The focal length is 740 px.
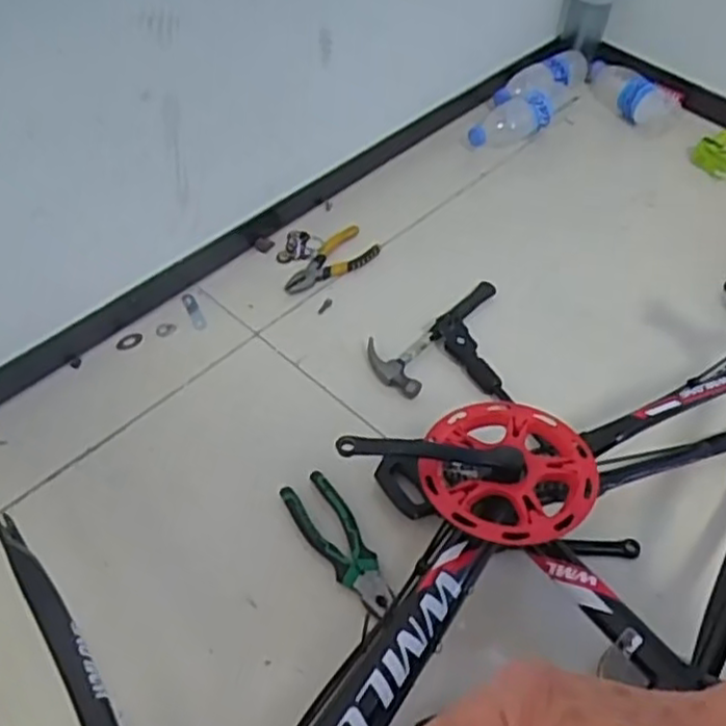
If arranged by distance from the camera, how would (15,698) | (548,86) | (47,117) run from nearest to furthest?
(15,698) < (47,117) < (548,86)

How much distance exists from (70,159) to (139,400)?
10.99 inches

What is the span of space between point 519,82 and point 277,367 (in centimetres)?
65.5

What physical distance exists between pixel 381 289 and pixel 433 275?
0.317ft

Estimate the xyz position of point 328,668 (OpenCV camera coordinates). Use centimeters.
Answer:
(-3.3, 29.1, 70.1)

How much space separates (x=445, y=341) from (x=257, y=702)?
0.473 m

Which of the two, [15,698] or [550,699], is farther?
[15,698]

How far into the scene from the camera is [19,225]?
790 mm

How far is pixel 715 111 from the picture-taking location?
4.119 feet

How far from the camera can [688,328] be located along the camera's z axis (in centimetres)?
104.7

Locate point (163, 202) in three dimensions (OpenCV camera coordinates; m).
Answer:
(-0.238, -0.192, 0.879)

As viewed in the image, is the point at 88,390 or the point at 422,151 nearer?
the point at 88,390

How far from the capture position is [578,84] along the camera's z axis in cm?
131.2

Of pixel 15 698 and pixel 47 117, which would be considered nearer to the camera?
pixel 15 698

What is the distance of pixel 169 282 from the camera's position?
3.071 ft

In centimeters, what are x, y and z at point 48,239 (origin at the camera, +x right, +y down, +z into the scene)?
(-34.7, -13.6, 81.2)

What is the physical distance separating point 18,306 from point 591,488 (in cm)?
64.1

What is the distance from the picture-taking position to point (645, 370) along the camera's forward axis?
100.8 cm

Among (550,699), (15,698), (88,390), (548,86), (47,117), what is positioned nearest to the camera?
(550,699)

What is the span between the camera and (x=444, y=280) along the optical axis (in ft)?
3.545

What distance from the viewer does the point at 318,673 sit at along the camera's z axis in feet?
2.291

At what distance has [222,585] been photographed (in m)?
0.743

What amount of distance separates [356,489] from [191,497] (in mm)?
177
